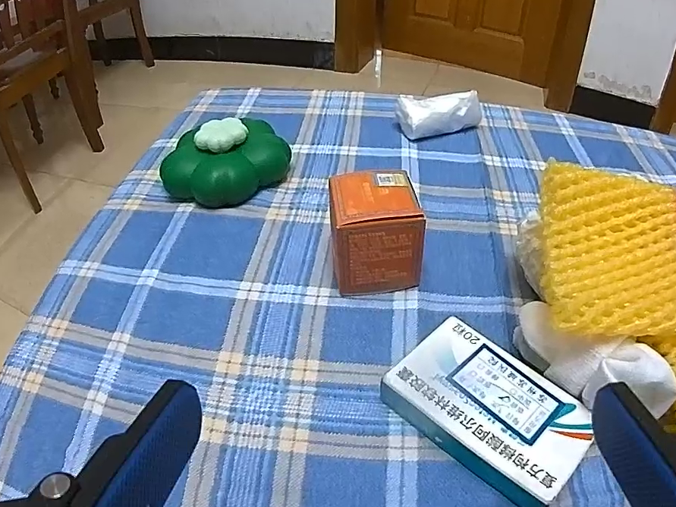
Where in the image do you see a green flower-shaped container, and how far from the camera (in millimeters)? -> (224, 165), 293mm
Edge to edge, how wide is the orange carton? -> 46mm
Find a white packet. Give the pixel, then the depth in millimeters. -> (437, 113), 375mm
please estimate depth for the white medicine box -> 177mm
